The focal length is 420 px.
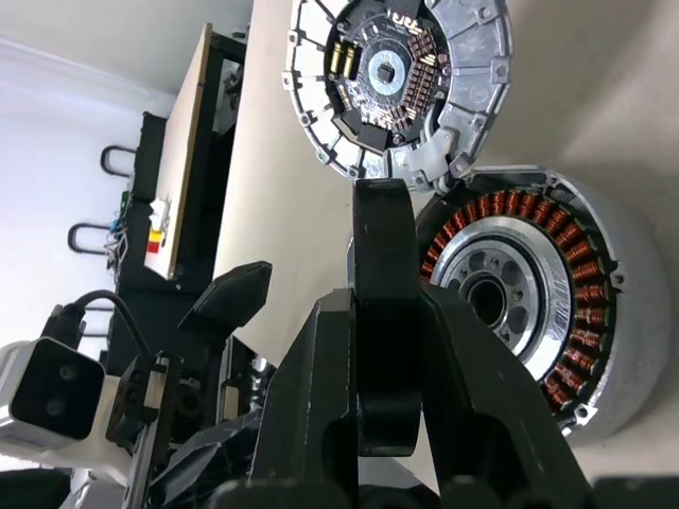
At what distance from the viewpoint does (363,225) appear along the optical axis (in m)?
0.095

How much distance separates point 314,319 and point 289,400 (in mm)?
19

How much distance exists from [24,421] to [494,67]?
224 mm

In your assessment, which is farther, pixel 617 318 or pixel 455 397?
pixel 617 318

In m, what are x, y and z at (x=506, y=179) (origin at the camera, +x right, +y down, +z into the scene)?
(0.058, -0.028, 0.141)

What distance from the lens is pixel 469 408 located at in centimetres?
6.1

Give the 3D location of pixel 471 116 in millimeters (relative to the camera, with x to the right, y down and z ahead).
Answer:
(43, -47, 133)

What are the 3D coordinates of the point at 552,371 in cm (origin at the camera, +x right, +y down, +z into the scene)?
(6.1, 3.1, 11.8)

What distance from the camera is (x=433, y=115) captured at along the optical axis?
0.141 m

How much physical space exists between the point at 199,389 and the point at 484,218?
0.164 m

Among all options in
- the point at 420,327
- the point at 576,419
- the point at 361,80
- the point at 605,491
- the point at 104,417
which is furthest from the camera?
the point at 104,417

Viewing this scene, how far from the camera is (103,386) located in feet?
0.650

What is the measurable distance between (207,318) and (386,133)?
134mm

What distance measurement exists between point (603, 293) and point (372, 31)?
0.363 ft

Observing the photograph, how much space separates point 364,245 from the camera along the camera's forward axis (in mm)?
91

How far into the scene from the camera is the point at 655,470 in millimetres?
112

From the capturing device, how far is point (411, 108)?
146 mm

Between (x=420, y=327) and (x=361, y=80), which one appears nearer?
(x=420, y=327)

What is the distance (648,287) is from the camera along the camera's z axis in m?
0.104

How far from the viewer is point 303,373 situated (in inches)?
2.64

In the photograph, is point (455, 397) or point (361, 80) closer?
point (455, 397)

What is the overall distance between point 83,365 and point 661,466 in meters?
0.221

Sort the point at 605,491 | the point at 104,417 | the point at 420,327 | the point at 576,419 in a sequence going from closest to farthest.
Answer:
the point at 605,491
the point at 420,327
the point at 576,419
the point at 104,417
